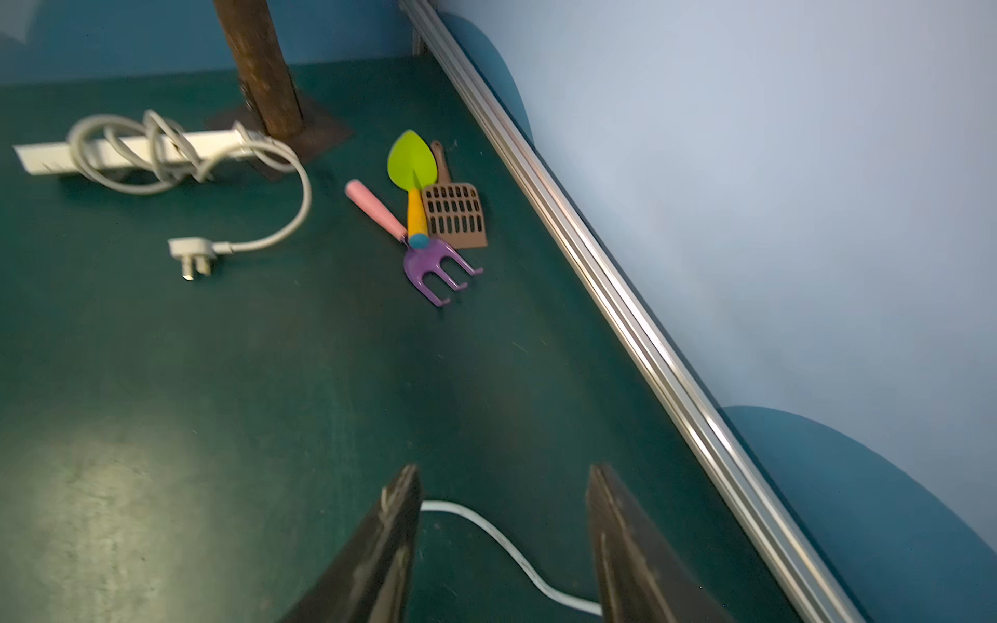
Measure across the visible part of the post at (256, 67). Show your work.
Actual size ≈ 5.5 cm
Opposite edges: (238, 73), (283, 59)
Apparent size = √((283 − 238)² + (73 − 59)²) = 47 px
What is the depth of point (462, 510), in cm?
33.9
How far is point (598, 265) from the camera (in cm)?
42.4
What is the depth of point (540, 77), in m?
0.484
